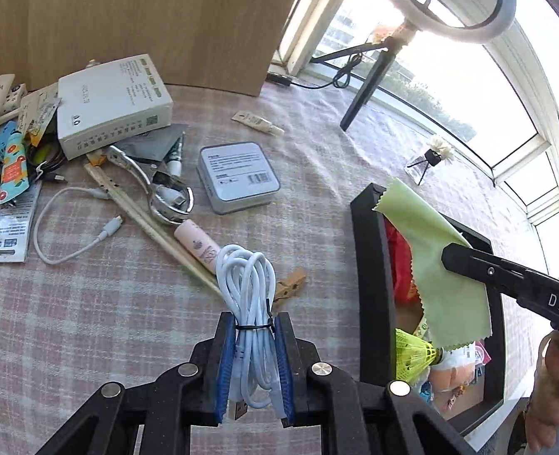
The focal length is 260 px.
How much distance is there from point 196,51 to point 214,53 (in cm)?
2.5

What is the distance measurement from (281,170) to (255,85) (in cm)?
15.0

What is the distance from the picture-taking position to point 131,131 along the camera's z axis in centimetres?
21.6

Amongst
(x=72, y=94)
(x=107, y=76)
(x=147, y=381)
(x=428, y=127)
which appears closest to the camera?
(x=147, y=381)

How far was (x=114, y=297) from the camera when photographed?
0.173 metres

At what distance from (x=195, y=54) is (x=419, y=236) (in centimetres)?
33.5

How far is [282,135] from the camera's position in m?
0.321

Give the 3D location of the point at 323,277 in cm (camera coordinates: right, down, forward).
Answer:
(4.5, 5.0, 25.5)

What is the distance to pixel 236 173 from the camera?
240mm

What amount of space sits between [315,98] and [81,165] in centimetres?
37.2

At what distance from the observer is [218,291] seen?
202mm

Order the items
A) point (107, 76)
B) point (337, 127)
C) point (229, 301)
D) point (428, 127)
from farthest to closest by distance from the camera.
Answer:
point (428, 127), point (337, 127), point (107, 76), point (229, 301)

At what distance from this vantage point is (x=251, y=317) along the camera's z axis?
111mm

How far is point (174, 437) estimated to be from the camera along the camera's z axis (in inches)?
1.67

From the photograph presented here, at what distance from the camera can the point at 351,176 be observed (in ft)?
1.123

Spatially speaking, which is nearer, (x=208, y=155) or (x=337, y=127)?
(x=208, y=155)

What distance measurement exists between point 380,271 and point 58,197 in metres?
0.330

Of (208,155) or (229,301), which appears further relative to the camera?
(208,155)

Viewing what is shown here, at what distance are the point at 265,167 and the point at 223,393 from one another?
22.2cm

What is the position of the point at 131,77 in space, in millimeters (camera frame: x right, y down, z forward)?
(-158, -173, 214)

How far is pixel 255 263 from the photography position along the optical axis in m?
0.121

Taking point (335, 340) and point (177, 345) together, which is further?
point (335, 340)

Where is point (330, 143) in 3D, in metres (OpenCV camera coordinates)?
(0.075, -0.123, 0.357)
